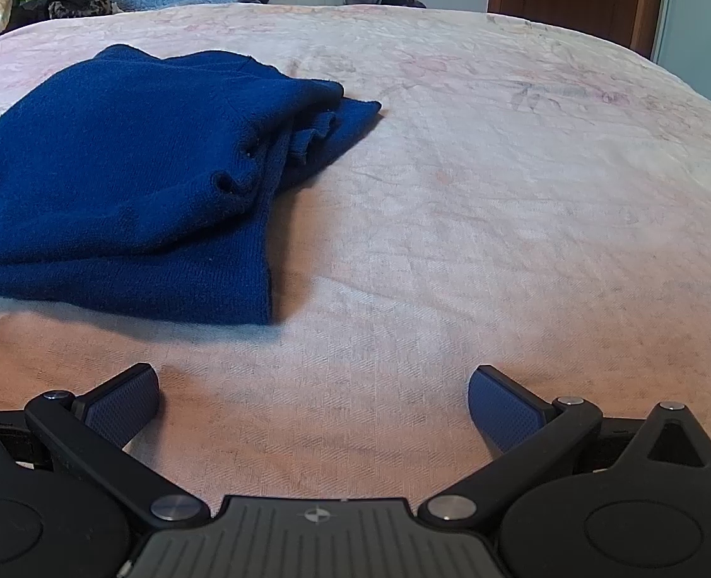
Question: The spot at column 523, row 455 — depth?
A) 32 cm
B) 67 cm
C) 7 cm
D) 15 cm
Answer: C

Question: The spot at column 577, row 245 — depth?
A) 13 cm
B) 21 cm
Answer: B

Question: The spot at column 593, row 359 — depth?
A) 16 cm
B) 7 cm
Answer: A

